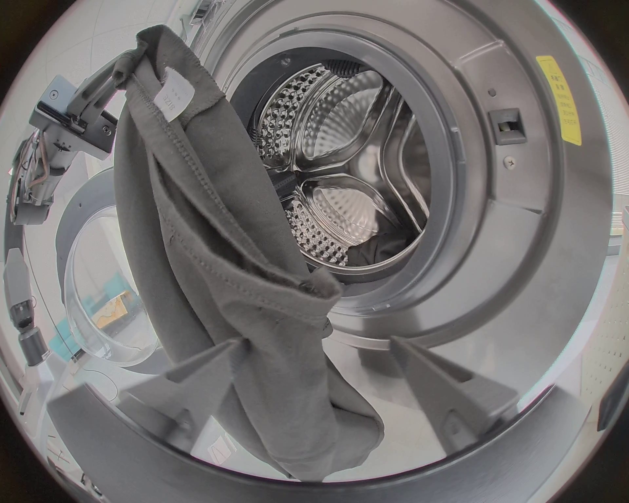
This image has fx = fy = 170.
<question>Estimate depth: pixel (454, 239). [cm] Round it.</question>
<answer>10 cm</answer>
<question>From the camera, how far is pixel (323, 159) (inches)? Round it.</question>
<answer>17 in</answer>
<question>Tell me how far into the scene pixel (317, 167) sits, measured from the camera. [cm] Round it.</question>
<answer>45 cm</answer>
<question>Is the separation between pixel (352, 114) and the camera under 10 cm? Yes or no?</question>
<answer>No</answer>
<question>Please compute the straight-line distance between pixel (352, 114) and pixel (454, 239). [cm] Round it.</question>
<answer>39 cm</answer>
